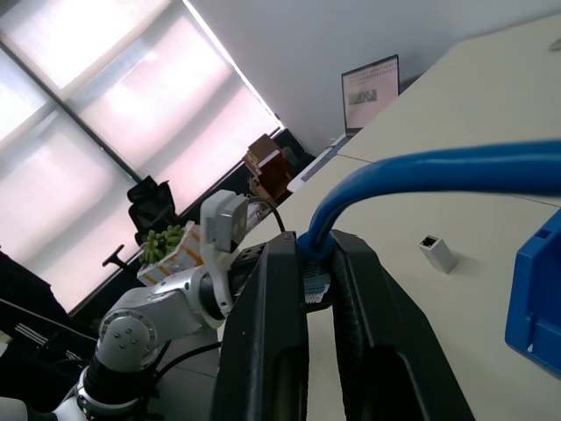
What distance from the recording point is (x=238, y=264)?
11.01 inches

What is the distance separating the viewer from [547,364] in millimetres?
193

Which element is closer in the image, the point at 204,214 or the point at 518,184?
the point at 518,184

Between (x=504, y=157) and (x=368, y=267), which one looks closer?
(x=504, y=157)

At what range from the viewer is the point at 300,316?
2.47 inches

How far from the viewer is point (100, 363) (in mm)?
312

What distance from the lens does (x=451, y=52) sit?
2.463 ft

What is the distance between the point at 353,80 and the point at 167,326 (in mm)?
1032

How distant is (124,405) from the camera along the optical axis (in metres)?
0.322

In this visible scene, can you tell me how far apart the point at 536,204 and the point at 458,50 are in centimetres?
55.4

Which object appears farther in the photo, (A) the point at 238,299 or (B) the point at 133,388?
(B) the point at 133,388

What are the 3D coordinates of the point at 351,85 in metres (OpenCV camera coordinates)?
(0.251, -0.413, 1.132)

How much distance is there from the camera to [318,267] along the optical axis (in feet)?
0.298

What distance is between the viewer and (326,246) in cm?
8.6

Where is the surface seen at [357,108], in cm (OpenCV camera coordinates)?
(26.3, -33.2, 111.5)

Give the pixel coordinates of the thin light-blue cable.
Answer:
(456, 171)

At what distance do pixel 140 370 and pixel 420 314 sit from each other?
1.061 ft

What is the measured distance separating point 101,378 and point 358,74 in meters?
1.054
